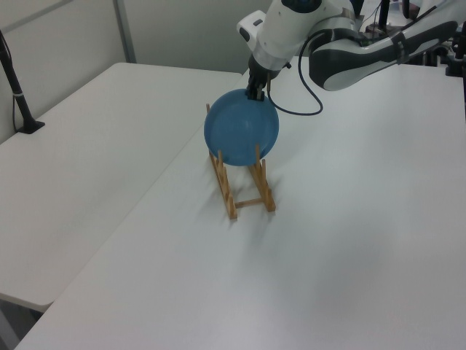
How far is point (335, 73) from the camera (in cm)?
80.2
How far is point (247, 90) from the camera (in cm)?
108.3
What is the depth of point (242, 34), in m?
0.923
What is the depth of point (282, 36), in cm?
81.7
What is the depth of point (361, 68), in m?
0.803
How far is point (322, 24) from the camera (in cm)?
82.1
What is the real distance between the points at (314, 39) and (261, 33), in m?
0.106
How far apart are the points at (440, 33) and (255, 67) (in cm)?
36.0
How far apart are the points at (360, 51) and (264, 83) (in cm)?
25.0
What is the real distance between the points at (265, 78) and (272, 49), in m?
0.108
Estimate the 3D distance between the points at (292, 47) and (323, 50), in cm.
6.9
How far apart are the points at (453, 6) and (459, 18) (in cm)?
2.8
